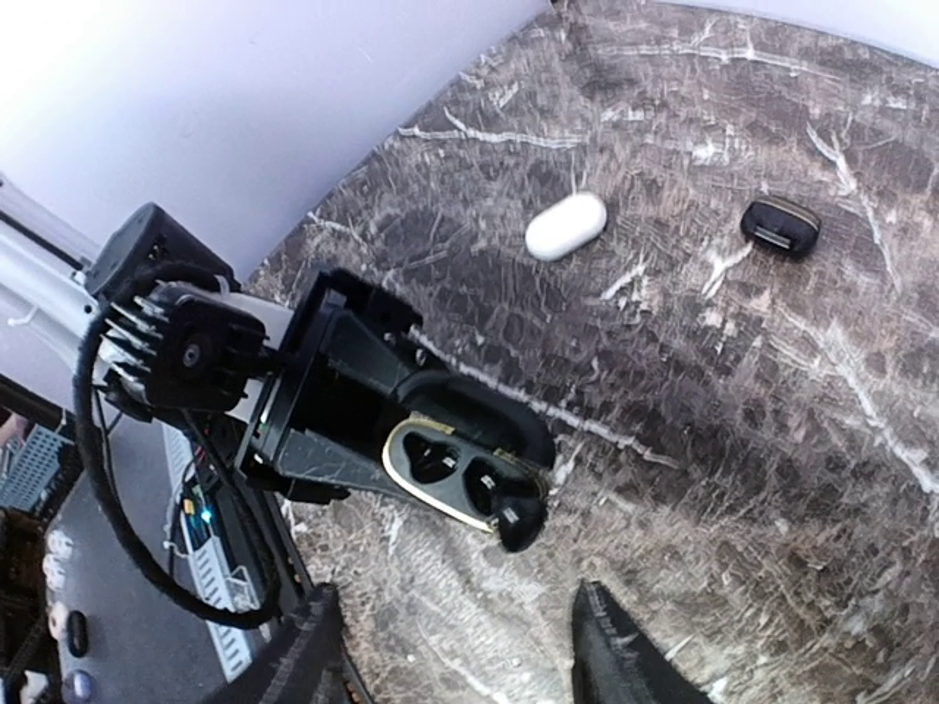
What's the left-right and up-down distance between where the gripper is pointing and the small black case at 778,223?
[A] left: 0.206m, down: 0.046m [B] right: 0.206m, up: 0.046m [C] right: 0.206m, down: 0.046m [D] left: 0.206m, up: 0.046m
B
Give me the fingertip distance to the white pebble-like case at 562,228.
[A] 0.606m [B] 1.166m [C] 2.243m [D] 0.315m
D
From where this photo was taken, how far away is the small black case at 778,223?
[A] 0.270m [B] 0.395m
A
